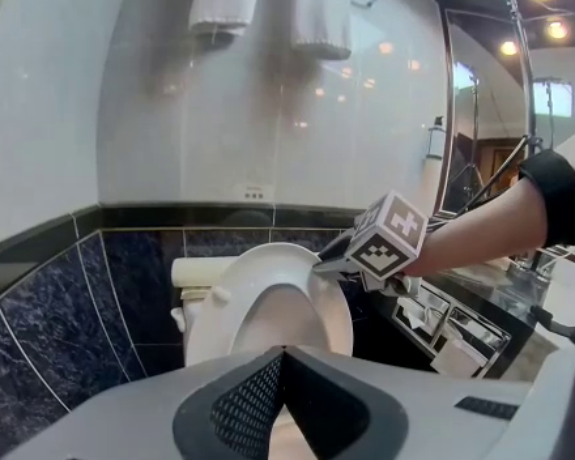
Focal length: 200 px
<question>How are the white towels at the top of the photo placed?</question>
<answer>Hanging down against the wall</answer>
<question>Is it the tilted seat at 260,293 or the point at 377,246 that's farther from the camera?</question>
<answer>tilted seat at 260,293</answer>
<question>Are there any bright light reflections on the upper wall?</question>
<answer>Yes, several small bright spots of light are reflected on the shiny pale wall.</answer>
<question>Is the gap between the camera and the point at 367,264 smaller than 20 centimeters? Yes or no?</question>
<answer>No.</answer>
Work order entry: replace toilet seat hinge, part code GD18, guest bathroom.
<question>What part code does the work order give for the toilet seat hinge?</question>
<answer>The part code for the toilet seat hinge is GD18.</answer>
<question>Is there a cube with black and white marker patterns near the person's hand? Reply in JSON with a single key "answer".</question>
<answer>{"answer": "yes"}</answer>
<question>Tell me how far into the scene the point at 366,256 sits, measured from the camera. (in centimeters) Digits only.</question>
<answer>23.7</answer>
